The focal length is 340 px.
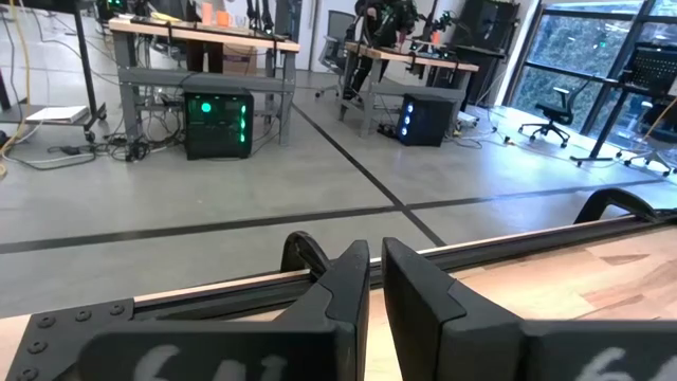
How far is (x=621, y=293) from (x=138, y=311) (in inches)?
20.64

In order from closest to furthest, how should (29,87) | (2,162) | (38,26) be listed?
(2,162)
(29,87)
(38,26)

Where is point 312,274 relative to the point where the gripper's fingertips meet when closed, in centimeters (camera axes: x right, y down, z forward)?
(-3.9, 6.1, 23.0)

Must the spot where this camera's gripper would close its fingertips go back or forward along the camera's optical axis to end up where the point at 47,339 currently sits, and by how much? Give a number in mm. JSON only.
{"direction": "forward", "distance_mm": 122}

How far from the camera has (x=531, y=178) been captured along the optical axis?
305.6 centimetres

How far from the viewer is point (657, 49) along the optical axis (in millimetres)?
3036

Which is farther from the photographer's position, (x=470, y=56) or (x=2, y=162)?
(x=470, y=56)

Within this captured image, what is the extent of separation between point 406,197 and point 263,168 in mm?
1031

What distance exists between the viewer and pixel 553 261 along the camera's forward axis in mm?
455

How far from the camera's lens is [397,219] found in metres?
2.079

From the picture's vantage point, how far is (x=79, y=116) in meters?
2.443

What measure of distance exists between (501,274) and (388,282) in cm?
37.2

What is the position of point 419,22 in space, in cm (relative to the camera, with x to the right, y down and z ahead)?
(75.9, -167.9, 334.1)

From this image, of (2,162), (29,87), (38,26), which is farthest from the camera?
(38,26)

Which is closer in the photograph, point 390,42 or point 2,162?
point 2,162

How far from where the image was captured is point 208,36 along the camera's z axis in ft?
7.288

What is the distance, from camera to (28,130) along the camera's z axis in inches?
93.05

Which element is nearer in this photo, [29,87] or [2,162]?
[2,162]

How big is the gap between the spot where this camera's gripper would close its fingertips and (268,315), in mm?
225

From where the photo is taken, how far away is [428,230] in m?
2.018

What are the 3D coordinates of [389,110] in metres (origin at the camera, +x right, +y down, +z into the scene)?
(0.486, -0.847, 3.486)

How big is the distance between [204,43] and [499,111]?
417.3 centimetres

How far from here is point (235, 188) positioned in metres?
2.161

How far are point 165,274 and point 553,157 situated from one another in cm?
396.1

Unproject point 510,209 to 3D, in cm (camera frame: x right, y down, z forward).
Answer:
(120.0, 10.8, 243.0)

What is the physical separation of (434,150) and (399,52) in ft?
3.174

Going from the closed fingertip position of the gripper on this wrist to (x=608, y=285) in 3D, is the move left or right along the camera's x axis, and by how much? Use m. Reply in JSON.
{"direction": "right", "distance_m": 0.325}
